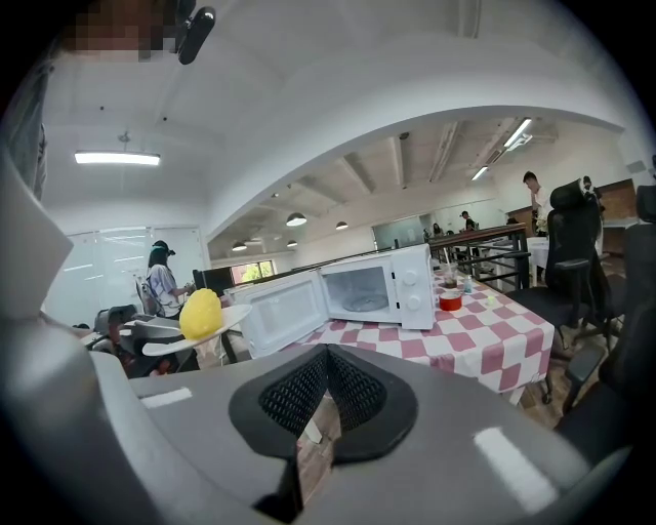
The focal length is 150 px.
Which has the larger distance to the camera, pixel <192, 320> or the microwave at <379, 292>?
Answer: the microwave at <379, 292>
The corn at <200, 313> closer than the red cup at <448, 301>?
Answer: yes
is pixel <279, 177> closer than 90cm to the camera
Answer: no
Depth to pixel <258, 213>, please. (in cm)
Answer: approximately 468.2cm
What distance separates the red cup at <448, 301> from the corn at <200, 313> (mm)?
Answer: approximately 683mm
